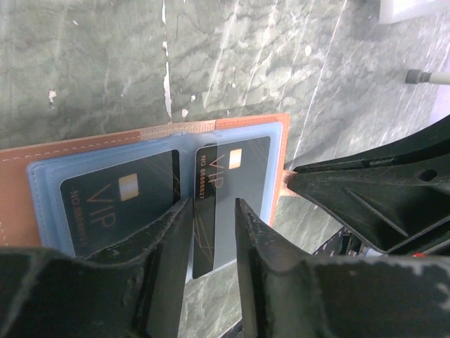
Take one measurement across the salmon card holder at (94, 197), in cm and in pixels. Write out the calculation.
Real span ≈ 7.4 cm
Edge pixels: (35, 214), (191, 184)
Span in the image = sqrt((191 - 35)^2 + (214 - 184)^2) = 159 px
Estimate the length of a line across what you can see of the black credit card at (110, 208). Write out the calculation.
Real span ≈ 5.6 cm
Edge pixels: (67, 220), (179, 189)
Span in the image = sqrt((179 - 67)^2 + (220 - 189)^2) = 116 px
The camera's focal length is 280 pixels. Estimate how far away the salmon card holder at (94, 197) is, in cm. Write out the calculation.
Depth = focal length * real span / span in the image = 280 * 7.4 / 159 = 13.0 cm
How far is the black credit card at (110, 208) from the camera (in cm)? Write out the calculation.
Depth = focal length * real span / span in the image = 280 * 5.6 / 116 = 13.5 cm
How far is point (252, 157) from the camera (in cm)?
18.1
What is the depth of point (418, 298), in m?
0.031
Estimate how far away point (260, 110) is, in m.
0.179
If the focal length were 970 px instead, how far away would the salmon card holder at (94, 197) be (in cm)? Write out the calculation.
Depth = focal length * real span / span in the image = 970 * 7.4 / 159 = 45.1 cm
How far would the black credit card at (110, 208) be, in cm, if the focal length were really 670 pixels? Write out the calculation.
Depth = focal length * real span / span in the image = 670 * 5.6 / 116 = 32.3 cm
